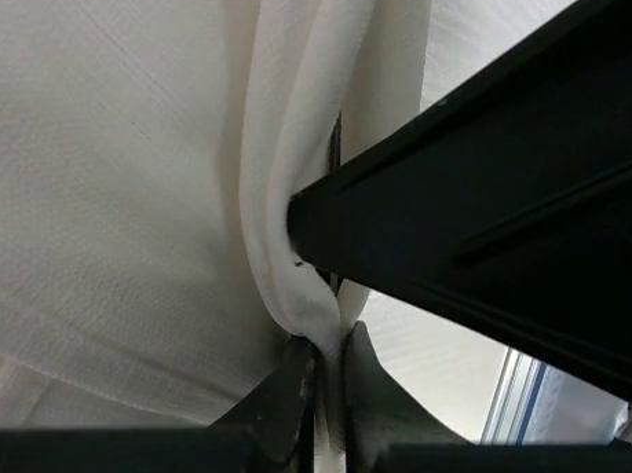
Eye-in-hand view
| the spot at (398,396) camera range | 9.4 centimetres. |
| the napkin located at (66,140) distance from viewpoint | 9.2 centimetres. |
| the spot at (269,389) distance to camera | 9.7 centimetres. |
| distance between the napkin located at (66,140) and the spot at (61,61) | 1.3 centimetres. |
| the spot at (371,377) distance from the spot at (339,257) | 2.4 centimetres. |
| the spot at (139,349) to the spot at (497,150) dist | 7.9 centimetres. |
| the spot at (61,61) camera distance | 8.9 centimetres. |
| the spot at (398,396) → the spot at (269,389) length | 2.3 centimetres. |
